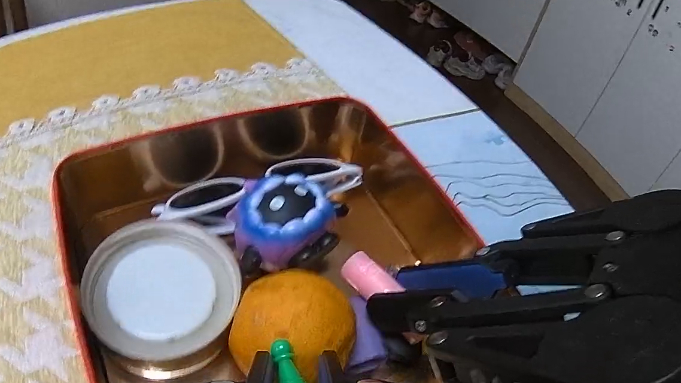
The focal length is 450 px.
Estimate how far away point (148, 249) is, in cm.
21.6
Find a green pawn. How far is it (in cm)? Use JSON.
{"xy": [290, 374], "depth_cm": 14.1}
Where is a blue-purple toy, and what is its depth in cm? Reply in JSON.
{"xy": [280, 222], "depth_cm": 20.7}
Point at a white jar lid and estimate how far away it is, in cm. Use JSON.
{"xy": [160, 293], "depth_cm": 20.4}
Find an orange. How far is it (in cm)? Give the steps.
Position in the image: (292, 324)
Edges: (236, 314), (355, 336)
Size in pixels = sqrt((355 - 236)^2 + (336 - 314)^2) = 121 px
True size: about 5.0 cm
Depth = focal length * true size / size in pixels = 450 * 5.0 / 121 = 18.6 cm
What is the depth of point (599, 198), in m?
1.547
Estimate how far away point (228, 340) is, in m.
0.208
